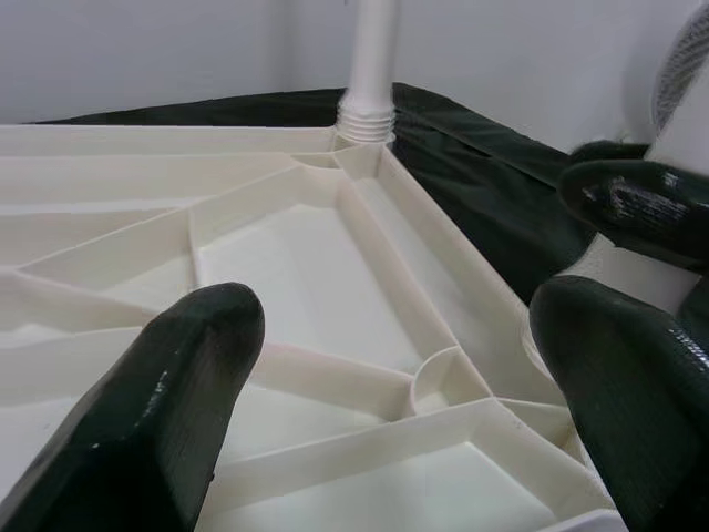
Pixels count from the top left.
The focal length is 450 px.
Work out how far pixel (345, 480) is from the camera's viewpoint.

18 cm

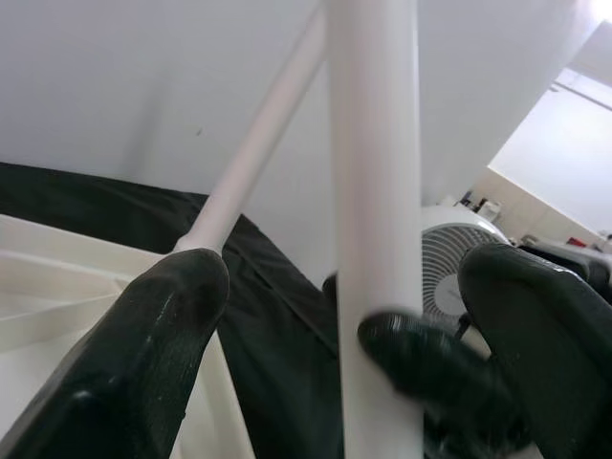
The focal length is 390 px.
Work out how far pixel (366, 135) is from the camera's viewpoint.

12 cm

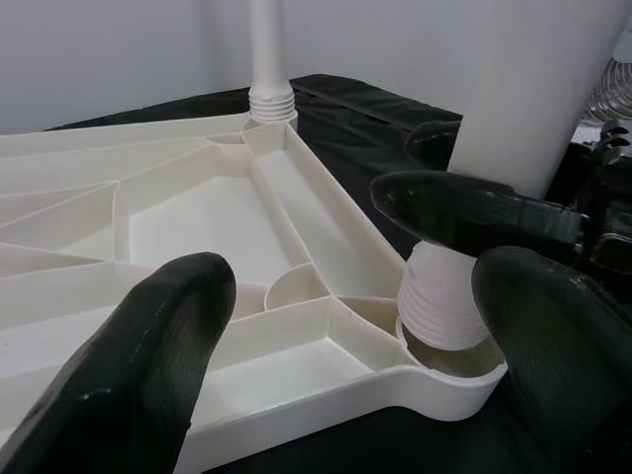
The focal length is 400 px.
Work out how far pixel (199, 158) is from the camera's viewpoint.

36 cm

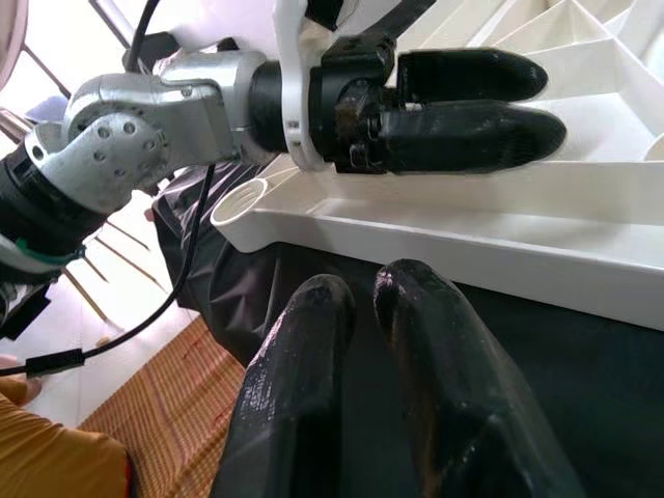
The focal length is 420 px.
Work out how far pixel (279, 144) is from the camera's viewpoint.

21 cm

